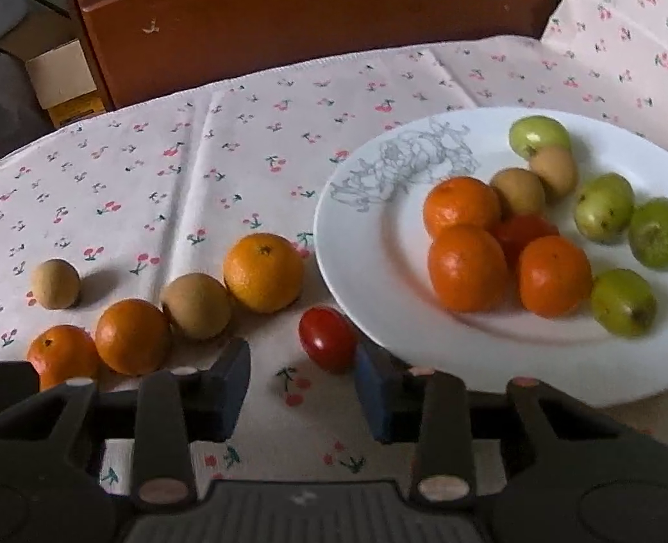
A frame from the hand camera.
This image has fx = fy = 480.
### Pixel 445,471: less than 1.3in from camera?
no

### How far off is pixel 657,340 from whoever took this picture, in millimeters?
144mm

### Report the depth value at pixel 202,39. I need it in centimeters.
36.6cm

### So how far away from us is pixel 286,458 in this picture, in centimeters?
14.9cm

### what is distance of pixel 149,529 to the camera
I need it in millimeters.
48mm

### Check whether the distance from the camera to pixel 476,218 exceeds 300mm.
no

